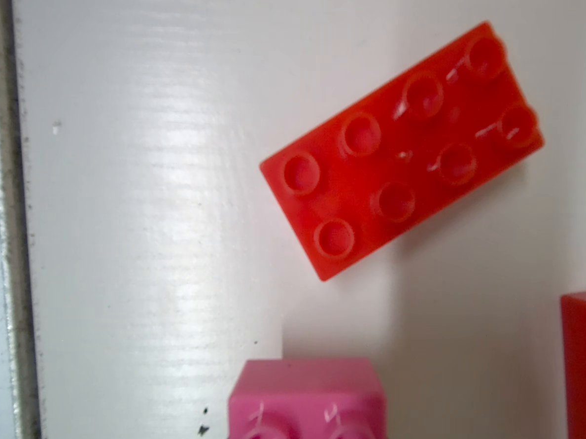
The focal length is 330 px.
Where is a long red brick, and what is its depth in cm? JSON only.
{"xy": [401, 151], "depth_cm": 7.9}
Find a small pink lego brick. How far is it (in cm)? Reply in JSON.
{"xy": [305, 437], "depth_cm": 6.7}
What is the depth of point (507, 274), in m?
0.101
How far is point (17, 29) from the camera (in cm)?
9.0
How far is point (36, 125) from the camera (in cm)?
9.3
